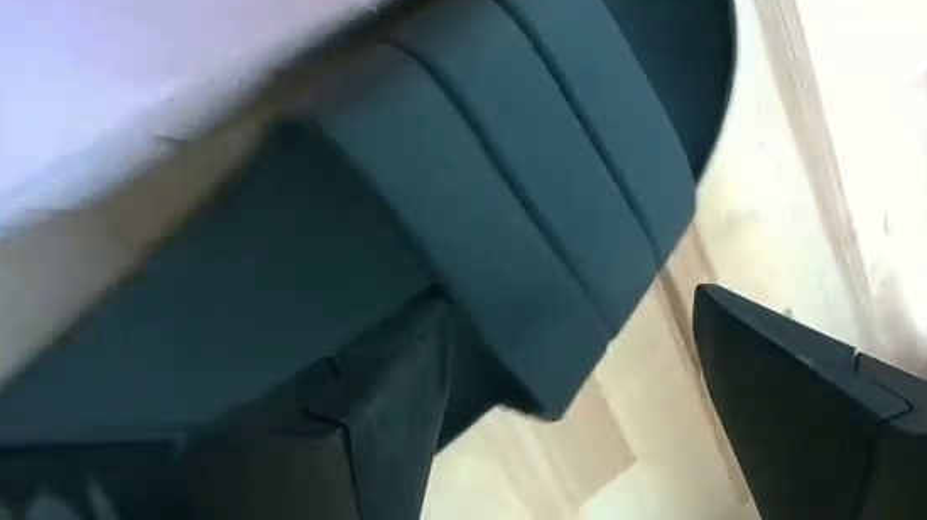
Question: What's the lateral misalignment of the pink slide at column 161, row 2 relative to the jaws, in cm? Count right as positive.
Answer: -9.6

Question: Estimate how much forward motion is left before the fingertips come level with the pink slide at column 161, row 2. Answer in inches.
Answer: 1.4

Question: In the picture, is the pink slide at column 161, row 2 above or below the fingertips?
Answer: above

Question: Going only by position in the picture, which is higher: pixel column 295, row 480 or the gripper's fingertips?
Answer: the gripper's fingertips

